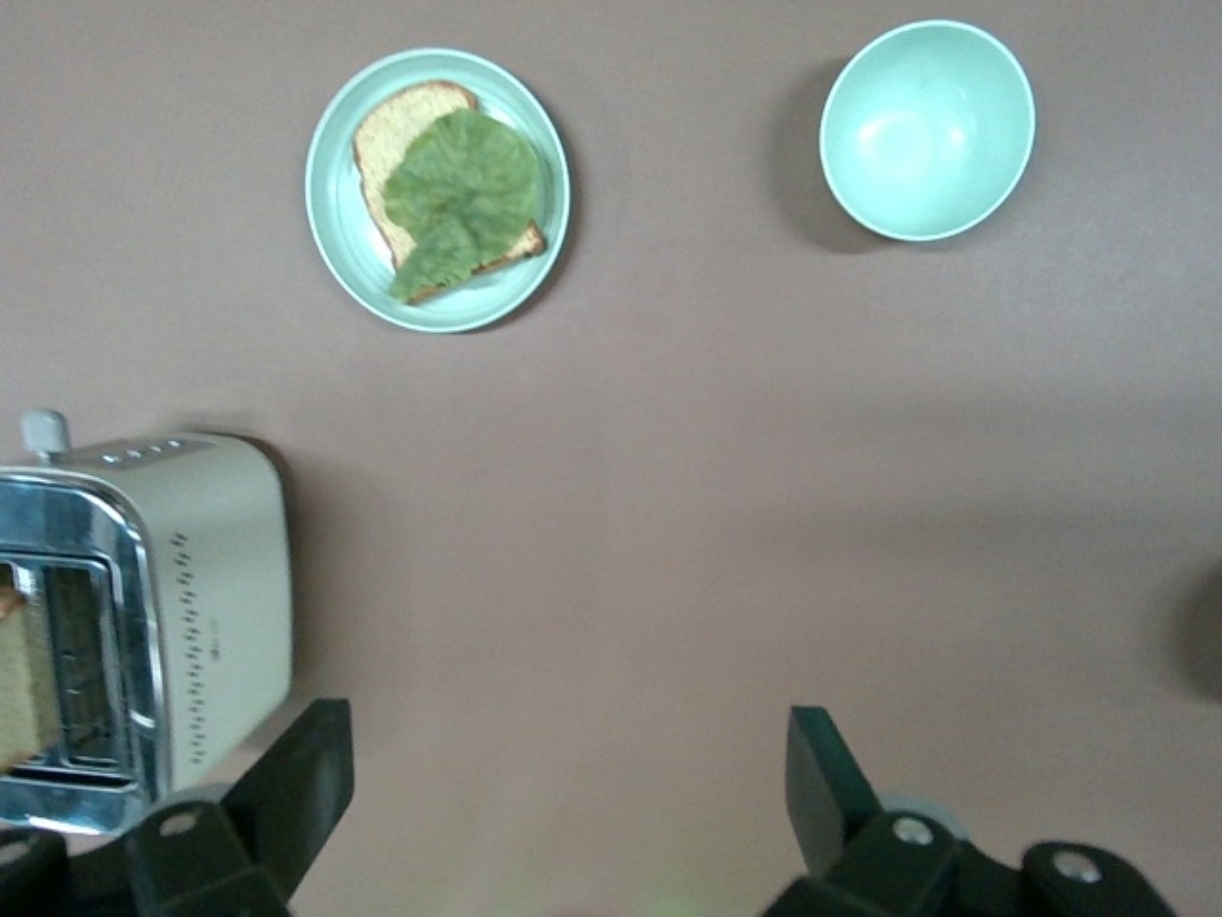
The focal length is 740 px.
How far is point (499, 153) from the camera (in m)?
0.526
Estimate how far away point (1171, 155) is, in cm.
51.4
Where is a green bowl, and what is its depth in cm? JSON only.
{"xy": [927, 132], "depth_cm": 51.8}
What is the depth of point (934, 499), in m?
0.575
